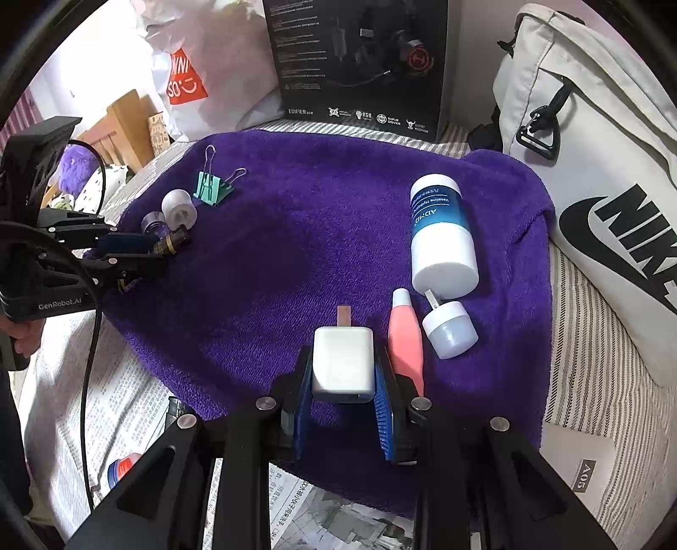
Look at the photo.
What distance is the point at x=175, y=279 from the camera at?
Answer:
Looks like 16.7 centimetres.
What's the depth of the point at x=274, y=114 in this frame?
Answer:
30.1 centimetres, roughly.
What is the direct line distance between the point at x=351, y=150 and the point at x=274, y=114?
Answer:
I get 20.6 centimetres.
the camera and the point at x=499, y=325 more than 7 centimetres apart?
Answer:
Yes
